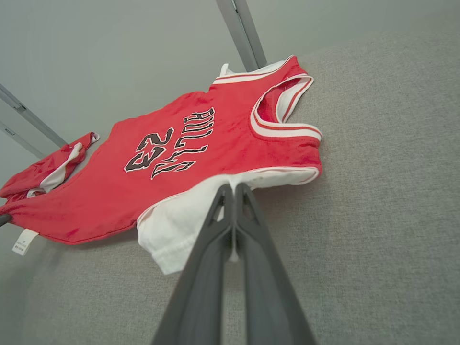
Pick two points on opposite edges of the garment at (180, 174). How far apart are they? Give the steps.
Real span ≈ 34.3 cm
Edge pixels: (79, 243), (307, 88)
Apparent span = √((307 - 79)² + (243 - 88)²) = 276 px
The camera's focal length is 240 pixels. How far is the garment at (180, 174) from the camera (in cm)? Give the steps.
Depth = focal length · real span / apparent span = 240 · 34.3 / 276 = 29.8 cm
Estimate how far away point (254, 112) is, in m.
0.28
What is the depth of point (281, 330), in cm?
5.1
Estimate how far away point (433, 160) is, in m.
0.17
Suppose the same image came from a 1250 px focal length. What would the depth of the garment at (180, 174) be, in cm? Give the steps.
Depth = focal length · real span / apparent span = 1250 · 34.3 / 276 = 155.3 cm
